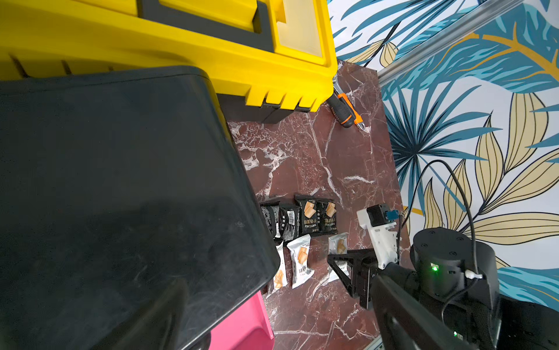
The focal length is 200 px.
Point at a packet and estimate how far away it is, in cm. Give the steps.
Pixel: (300, 246)
Opposite edges: (298, 238), (303, 283)
Span in pixels = sqrt((303 - 298)^2 + (283 - 238)^2) = 45 px
Actual span: about 8.5 cm
Depth = focal length * actual span / span in pixels = 200 * 8.5 / 45 = 37.8 cm
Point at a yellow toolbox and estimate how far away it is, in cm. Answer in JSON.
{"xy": [261, 46], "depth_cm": 21.6}
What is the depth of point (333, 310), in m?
0.43
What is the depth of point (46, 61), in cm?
14.8
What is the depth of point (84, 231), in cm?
12.1
